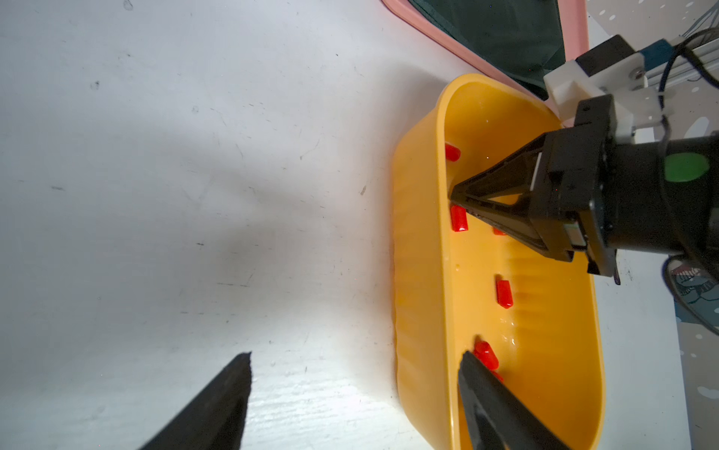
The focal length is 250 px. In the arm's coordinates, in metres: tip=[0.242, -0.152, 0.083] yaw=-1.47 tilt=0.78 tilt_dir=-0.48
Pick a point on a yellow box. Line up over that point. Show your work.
Yellow box: pixel (543, 335)
Spot straight below the gripper: (302, 324)
Offset right in the image ≈ 0.210 m
Offset up in the image ≈ -0.024 m
Image right, in the arm's axes = (cos(yaw), sin(yaw)) = (cos(-1.47), sin(-1.47)) = (0.101, -0.995)
Image up, in the arm's axes = (-sin(yaw), cos(yaw)) = (0.995, 0.101)
Move = offset right × image right + offset up × image up = 0.210 × (0.101, -0.995) + (-0.024) × (0.995, 0.101) = (-0.003, -0.211) m
New position = tip + move = (0.242, -0.152) + (-0.003, -0.211) = (0.239, -0.363) m
Length of the move = √((-0.003)² + (-0.211)²) = 0.211 m
Lined up before the move (within 0.02 m)? 0.211 ≥ 0.02, so no
